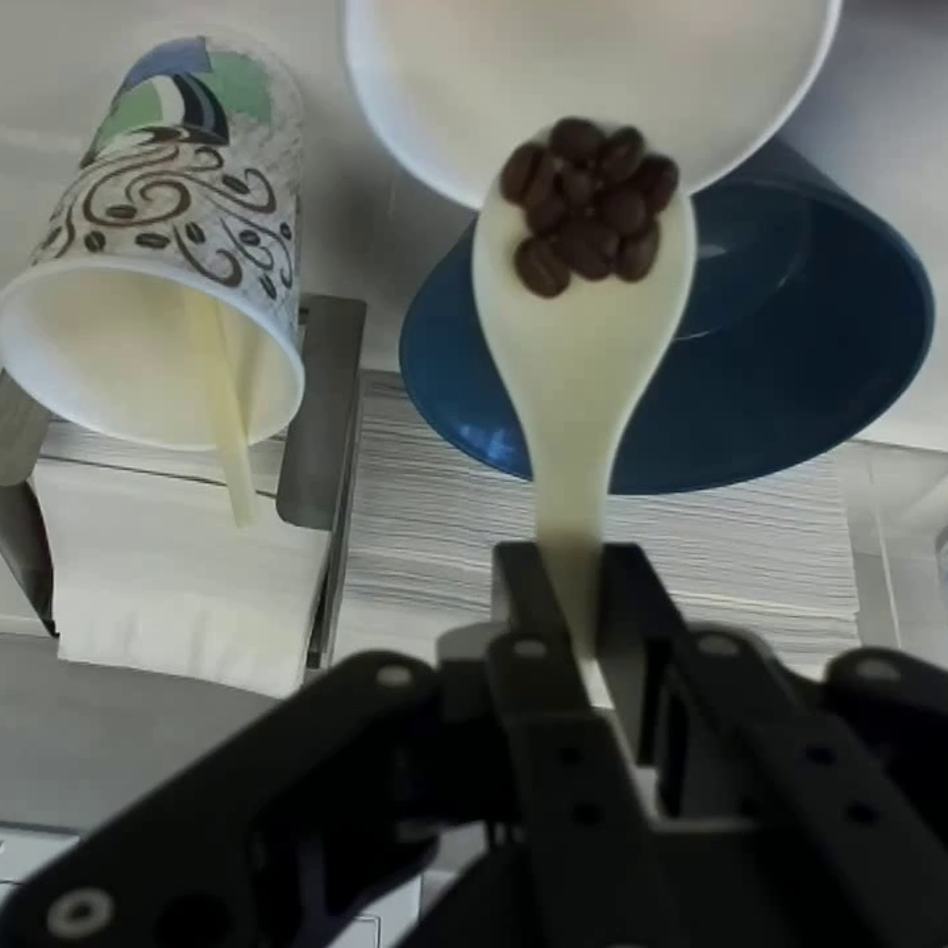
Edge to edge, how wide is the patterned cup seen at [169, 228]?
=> 2.8 inches.
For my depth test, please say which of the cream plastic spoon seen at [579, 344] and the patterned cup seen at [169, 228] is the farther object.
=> The patterned cup.
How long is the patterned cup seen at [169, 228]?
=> 4.7 inches.
